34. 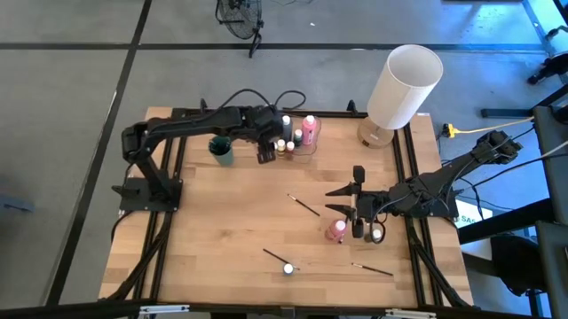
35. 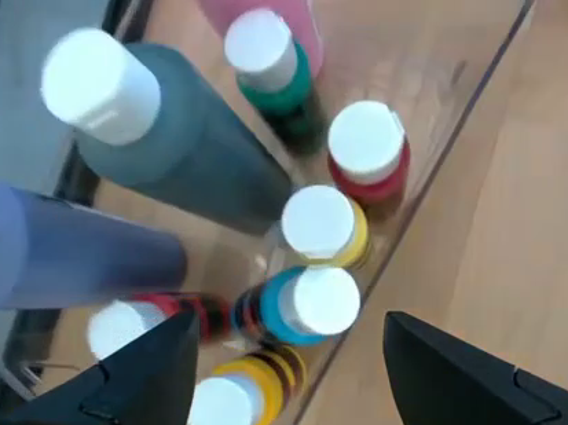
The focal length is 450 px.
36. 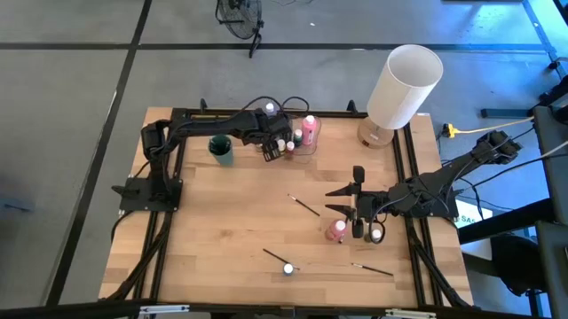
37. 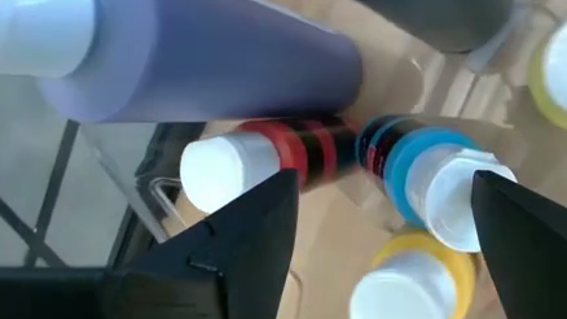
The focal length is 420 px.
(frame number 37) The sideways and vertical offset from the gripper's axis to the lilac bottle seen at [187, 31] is 51 mm to the left and 39 mm up.
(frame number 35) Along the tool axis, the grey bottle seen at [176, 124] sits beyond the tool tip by 51 mm.
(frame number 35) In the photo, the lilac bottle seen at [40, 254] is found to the left of the gripper.
